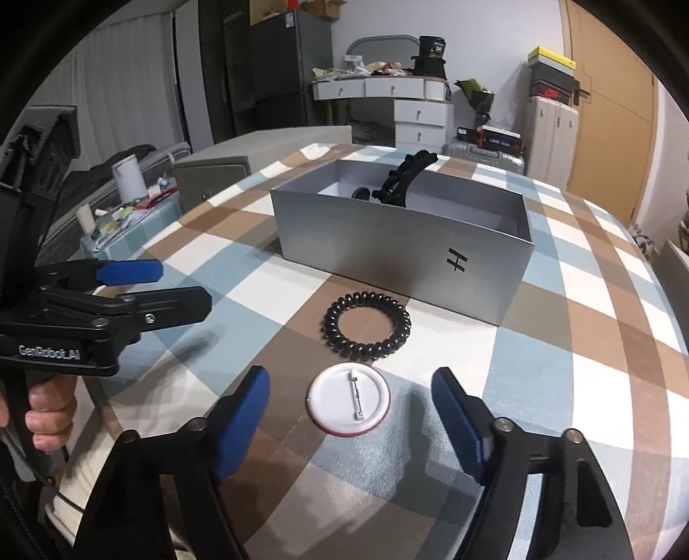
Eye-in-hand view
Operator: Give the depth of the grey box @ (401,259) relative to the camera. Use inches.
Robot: 6.5 in
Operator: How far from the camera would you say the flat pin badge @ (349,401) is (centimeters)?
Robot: 12.6 cm
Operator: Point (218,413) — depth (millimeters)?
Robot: 74 mm
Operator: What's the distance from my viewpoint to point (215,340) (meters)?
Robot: 0.161 m
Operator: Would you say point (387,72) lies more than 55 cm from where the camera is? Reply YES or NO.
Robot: YES
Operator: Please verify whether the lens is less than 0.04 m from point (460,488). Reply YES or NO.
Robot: NO
